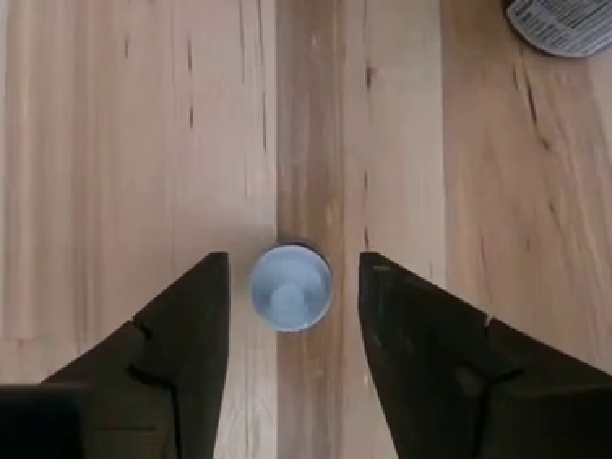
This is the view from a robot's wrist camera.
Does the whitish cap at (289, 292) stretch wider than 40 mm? no
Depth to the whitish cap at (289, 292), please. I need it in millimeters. 107
